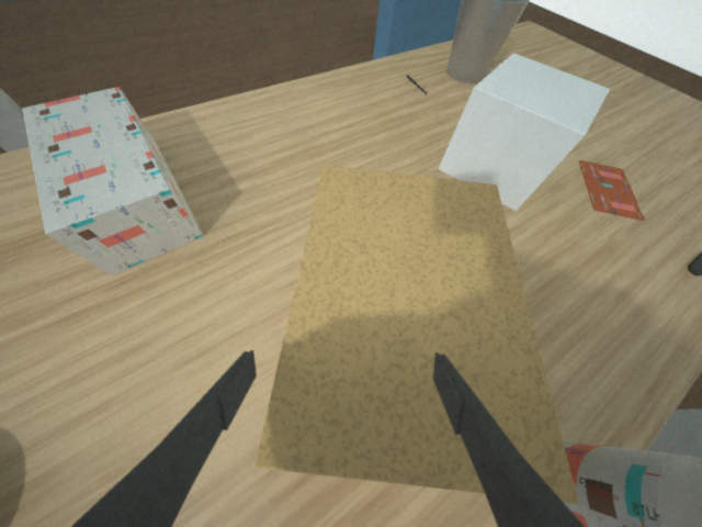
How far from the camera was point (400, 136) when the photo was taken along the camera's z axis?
0.332m

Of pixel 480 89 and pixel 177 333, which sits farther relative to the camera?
pixel 480 89

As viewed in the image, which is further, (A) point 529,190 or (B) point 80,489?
(A) point 529,190

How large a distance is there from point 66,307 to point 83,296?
0.012 m

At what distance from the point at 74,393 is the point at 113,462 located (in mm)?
55

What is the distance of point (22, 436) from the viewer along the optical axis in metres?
0.160

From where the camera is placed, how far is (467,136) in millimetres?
259

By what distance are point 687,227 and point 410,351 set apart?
38.5 centimetres

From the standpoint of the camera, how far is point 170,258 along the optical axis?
226 mm

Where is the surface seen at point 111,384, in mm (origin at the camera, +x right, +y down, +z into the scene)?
(-162, 82, 176)

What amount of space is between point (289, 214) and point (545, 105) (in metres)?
0.243

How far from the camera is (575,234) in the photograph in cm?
26.9

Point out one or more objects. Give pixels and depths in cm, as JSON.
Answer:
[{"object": "cup", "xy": [480, 36], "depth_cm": 35.5}, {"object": "card", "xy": [610, 190], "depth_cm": 30.5}, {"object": "box", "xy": [387, 326], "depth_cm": 12.3}]

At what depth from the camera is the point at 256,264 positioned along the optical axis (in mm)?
229

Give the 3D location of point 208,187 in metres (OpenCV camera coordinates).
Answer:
(-0.146, -0.079, 0.270)

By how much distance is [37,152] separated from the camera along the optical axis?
0.198 metres

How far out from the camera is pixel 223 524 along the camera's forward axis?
14.6 centimetres

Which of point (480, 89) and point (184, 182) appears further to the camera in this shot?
point (184, 182)
